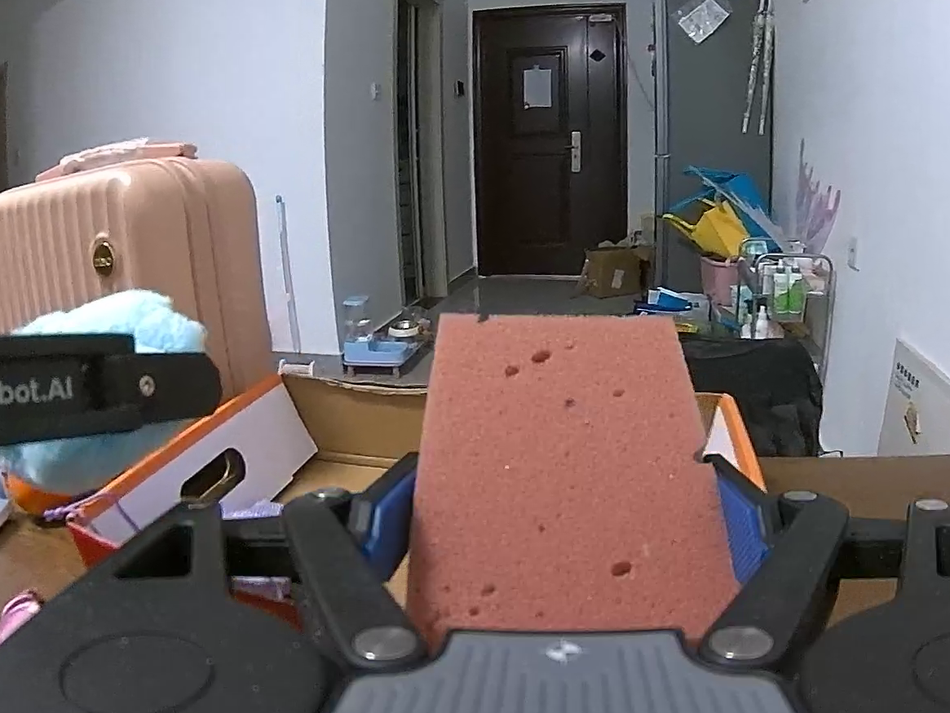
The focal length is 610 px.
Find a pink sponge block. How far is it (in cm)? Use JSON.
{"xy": [565, 468], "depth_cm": 12.5}
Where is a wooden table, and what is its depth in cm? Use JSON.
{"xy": [932, 484], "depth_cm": 38.1}
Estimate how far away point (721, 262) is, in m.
2.426
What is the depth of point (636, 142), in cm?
444.8
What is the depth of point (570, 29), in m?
4.247
